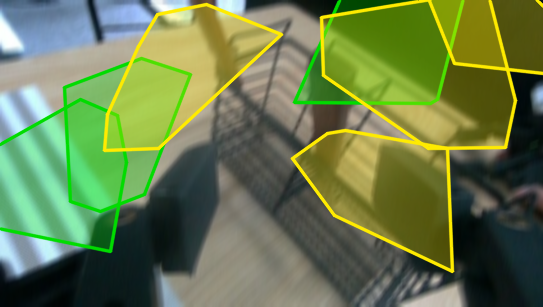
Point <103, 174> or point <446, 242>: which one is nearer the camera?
point <446, 242>
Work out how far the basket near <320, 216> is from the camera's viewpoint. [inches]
~11.1 inches
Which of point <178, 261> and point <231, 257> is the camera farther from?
point <231, 257>
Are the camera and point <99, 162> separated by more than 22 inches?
nope
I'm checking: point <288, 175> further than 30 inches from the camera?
nope
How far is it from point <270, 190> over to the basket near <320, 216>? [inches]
~2.2 inches
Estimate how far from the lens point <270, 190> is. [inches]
~11.4 inches
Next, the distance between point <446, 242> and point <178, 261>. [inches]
~2.7 inches
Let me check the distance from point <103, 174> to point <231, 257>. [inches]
~5.7 inches
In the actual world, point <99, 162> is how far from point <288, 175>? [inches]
~7.5 inches
